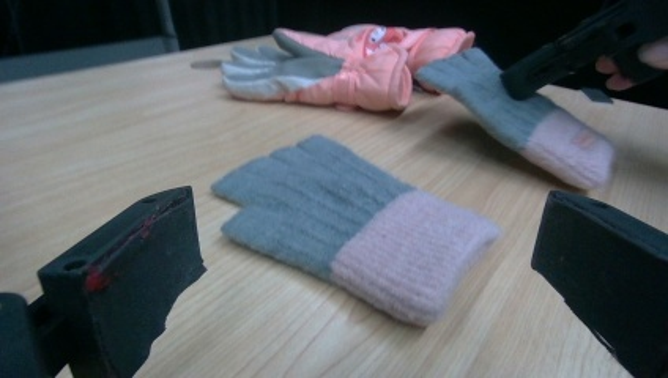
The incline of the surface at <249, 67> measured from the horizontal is 9°.
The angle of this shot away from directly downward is 55°.
